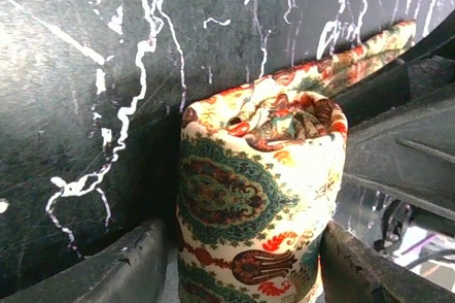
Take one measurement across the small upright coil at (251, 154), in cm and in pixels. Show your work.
Physical size: about 4.9 cm
Endpoints: (181, 129), (340, 187)
Size in the image = sqrt((340 - 181)^2 + (187 - 129)^2) = 169 px
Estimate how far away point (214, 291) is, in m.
0.136
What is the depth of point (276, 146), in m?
0.114
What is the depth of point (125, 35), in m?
0.114
